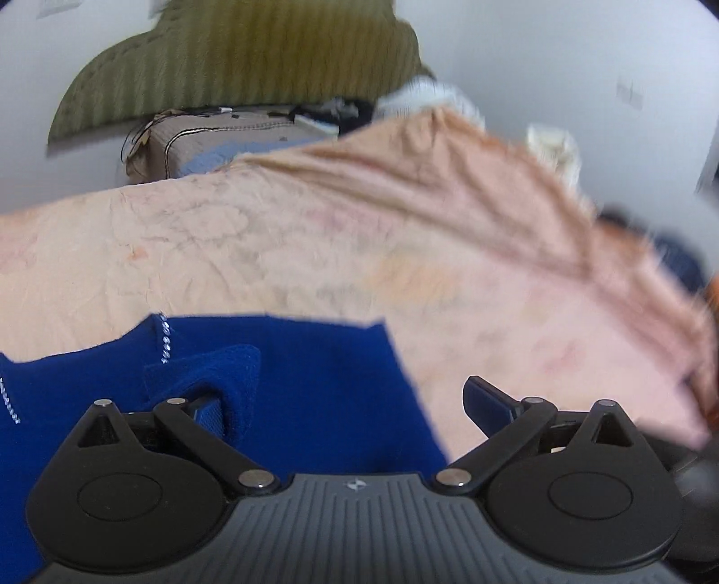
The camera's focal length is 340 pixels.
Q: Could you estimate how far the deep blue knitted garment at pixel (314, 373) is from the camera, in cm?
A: 23.9
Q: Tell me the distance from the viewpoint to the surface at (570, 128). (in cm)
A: 145.0
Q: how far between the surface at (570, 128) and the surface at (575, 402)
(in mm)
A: 1871
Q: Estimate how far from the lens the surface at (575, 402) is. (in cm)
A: 27.9
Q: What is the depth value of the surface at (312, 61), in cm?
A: 125.4
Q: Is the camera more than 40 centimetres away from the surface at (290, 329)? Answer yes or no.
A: No.
